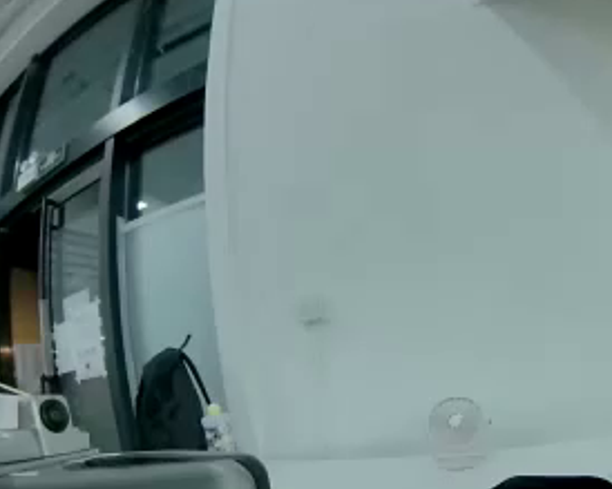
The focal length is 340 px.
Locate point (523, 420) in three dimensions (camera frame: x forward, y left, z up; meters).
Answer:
(0.771, -0.646, -0.504)

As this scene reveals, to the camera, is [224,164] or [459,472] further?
[224,164]

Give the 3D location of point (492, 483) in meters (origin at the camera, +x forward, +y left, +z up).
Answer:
(0.501, -0.373, -0.481)

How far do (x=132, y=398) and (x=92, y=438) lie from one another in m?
0.477

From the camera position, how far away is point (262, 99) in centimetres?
143.1

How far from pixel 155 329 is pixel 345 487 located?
4.759ft

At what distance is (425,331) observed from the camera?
963 mm

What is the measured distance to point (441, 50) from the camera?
1.210 m

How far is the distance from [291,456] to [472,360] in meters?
0.700

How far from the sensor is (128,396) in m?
1.763

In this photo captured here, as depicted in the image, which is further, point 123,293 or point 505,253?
point 123,293

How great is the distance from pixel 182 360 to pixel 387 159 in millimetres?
956

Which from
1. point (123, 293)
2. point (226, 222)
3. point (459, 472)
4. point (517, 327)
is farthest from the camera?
point (123, 293)

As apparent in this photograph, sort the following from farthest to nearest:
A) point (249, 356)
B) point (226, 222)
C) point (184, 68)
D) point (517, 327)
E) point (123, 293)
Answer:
point (184, 68) → point (123, 293) → point (226, 222) → point (249, 356) → point (517, 327)

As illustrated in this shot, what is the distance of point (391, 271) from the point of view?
3.454 feet

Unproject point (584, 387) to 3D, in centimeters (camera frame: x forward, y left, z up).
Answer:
(72.8, -83.3, -38.7)

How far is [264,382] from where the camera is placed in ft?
3.673

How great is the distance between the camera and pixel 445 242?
1.014 m

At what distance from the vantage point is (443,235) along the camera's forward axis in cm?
102.2

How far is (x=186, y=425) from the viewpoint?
0.944m

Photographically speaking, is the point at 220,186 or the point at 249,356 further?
the point at 220,186

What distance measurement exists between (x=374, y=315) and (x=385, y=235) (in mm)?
263

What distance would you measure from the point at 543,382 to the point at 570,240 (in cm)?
46.7
